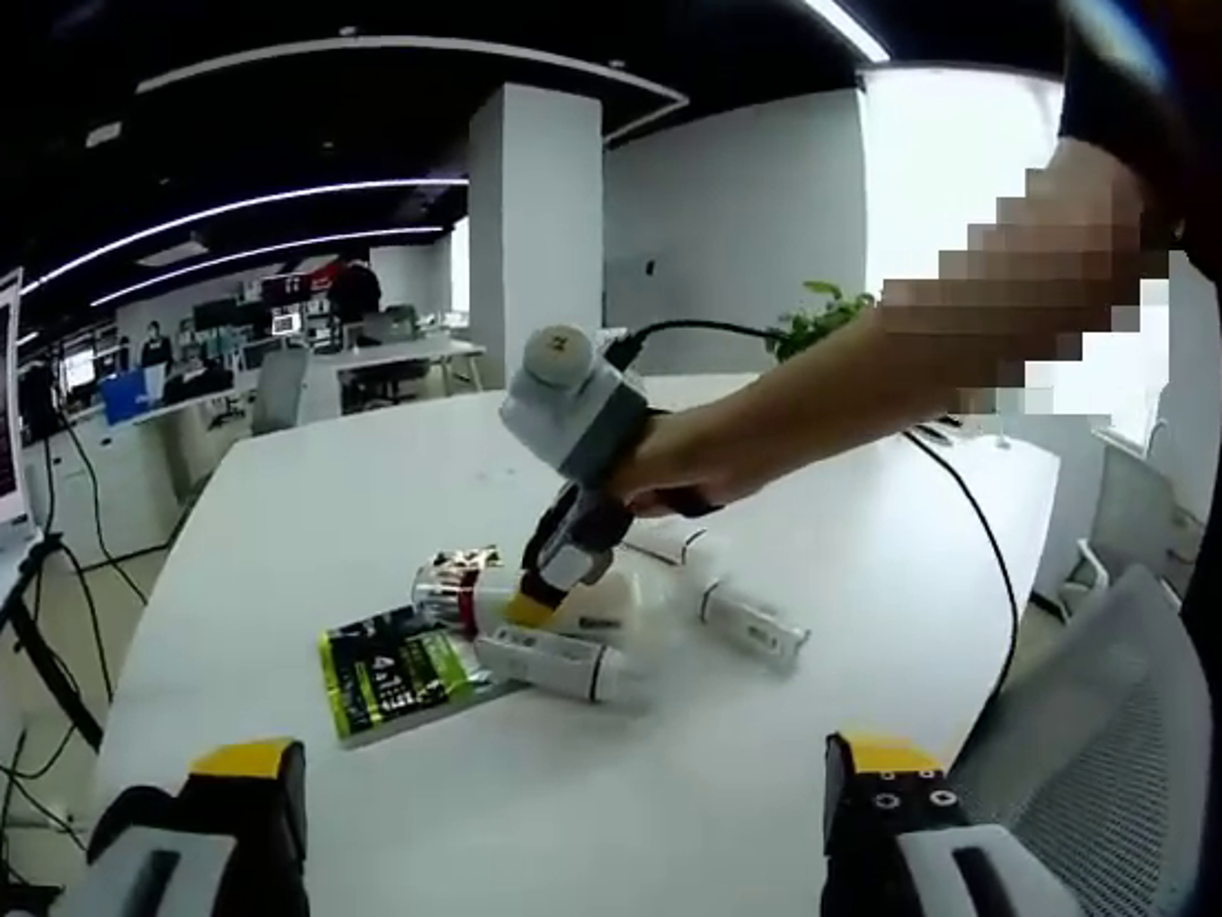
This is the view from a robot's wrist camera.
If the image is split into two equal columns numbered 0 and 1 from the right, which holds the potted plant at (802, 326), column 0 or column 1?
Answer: column 0
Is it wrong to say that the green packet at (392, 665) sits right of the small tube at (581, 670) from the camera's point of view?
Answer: yes
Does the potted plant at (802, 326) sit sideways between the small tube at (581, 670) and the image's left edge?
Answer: no
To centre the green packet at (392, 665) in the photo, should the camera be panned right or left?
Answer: left
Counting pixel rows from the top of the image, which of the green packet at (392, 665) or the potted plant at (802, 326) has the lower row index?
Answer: the potted plant
